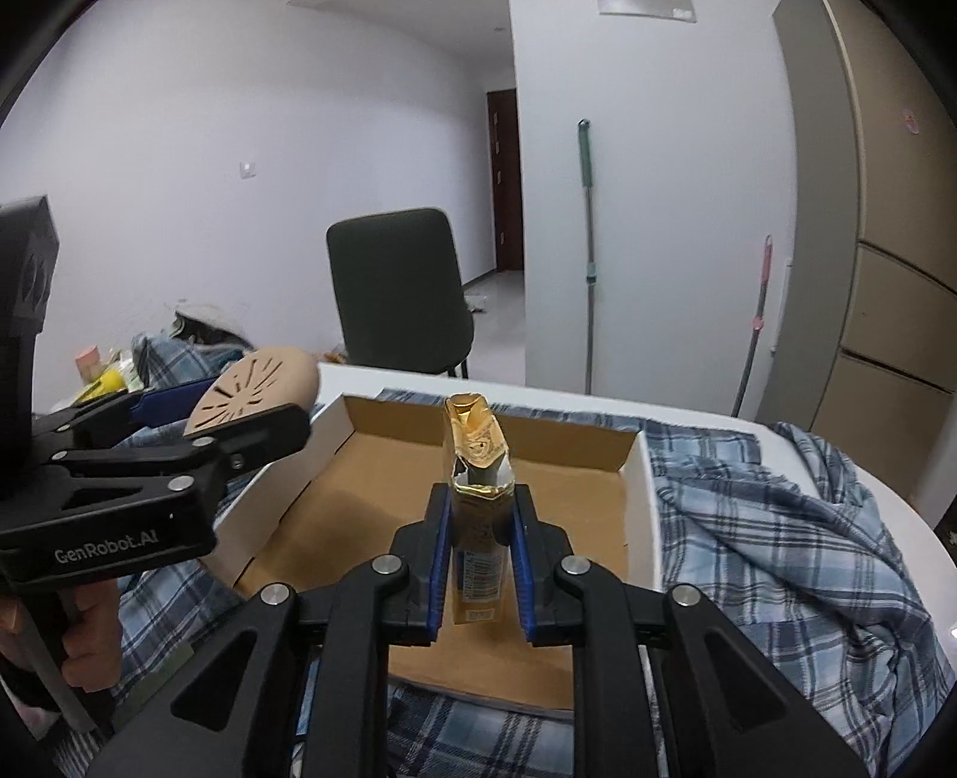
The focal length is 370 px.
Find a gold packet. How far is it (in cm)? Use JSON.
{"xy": [477, 449], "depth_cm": 10.8}
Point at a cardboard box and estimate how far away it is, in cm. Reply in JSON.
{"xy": [327, 508], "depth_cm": 24.0}
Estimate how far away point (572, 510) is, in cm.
23.1
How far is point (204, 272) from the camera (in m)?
1.246
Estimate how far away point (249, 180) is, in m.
1.292
